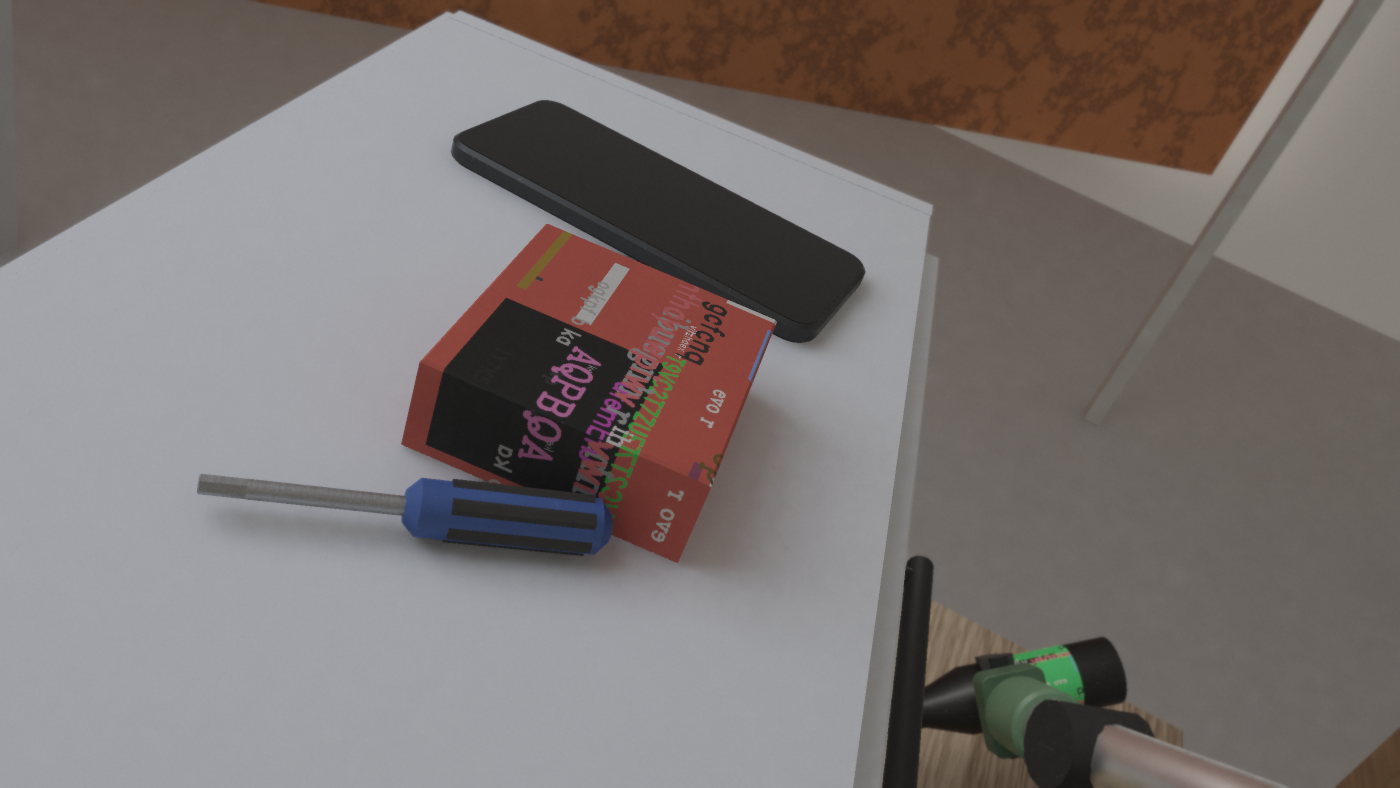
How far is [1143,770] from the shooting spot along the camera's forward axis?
2.376ft

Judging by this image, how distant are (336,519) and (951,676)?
0.834 m

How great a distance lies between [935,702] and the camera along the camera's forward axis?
99.5 cm

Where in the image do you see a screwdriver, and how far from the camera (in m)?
[454, 511], 0.260 m

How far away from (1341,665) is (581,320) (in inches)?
111.33

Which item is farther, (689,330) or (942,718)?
(942,718)

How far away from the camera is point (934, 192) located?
4.145 meters

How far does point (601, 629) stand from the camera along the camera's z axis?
26.3 centimetres

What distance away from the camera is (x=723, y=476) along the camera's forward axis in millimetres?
323

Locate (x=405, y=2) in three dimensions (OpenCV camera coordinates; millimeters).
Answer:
(-964, -1281, 3715)

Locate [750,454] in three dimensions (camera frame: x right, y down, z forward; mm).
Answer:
(15, 18, 335)

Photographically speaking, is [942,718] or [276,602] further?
[942,718]

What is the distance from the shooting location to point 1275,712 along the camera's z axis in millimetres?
2400

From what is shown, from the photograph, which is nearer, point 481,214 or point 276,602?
point 276,602

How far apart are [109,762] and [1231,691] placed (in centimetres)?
259.0

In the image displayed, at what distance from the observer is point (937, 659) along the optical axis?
124.2cm

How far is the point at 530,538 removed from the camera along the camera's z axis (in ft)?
0.877

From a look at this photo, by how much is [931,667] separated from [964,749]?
0.103m
